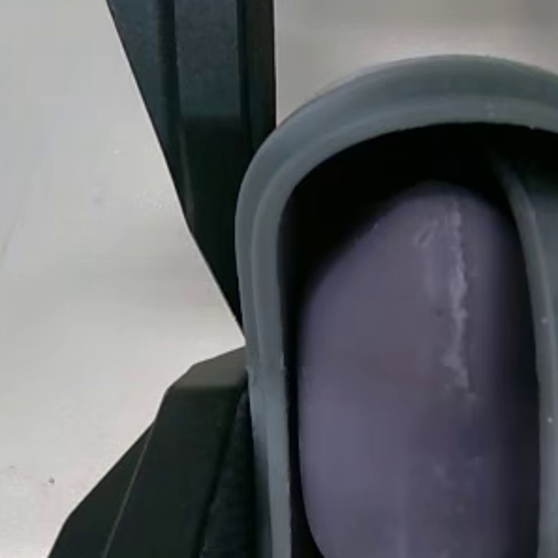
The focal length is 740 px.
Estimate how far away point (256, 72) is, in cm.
7.1
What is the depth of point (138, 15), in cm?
7.1
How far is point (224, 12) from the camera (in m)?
0.07
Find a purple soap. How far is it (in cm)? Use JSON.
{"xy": [416, 372], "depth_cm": 5.8}
